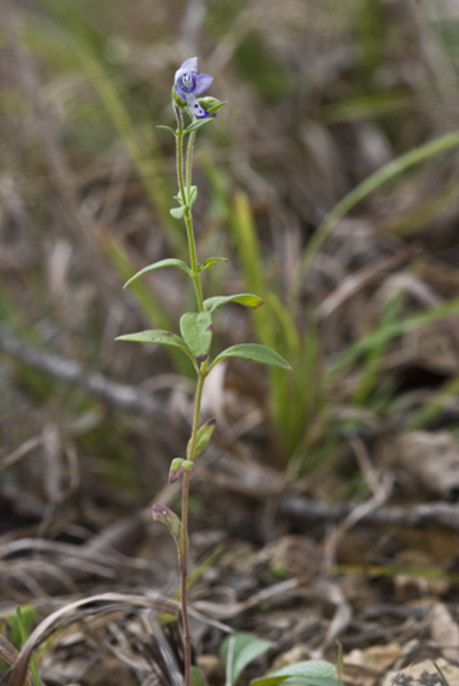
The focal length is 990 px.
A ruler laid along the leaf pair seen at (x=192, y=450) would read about 2 centimeters.
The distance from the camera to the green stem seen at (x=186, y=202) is 21 centimeters.
